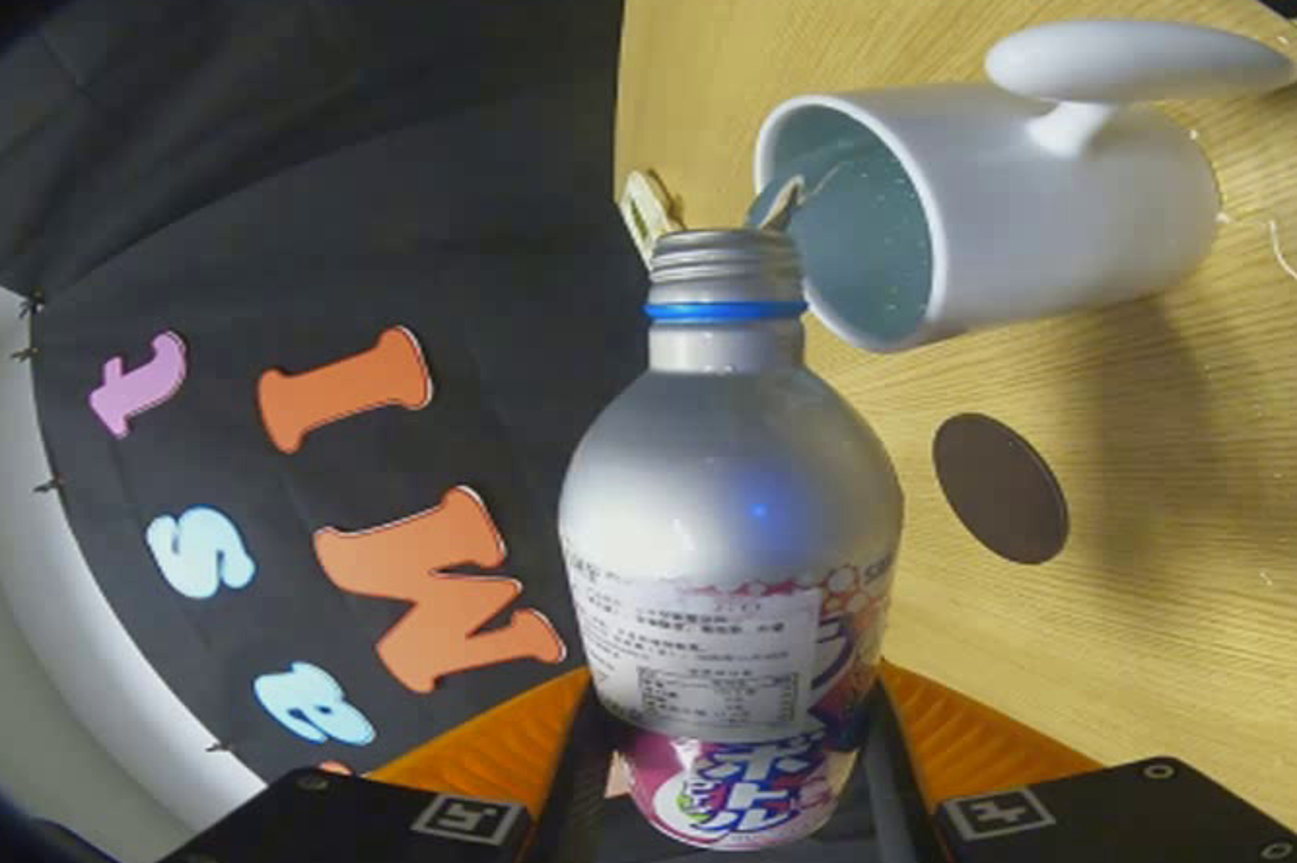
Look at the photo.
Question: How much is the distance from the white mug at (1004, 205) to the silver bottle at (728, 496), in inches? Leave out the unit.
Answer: 2.7

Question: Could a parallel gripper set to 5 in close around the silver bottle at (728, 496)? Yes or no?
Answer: Yes.

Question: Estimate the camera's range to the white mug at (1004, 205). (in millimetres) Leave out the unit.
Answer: 88

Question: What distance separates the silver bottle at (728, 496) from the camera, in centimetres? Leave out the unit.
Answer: 9.0

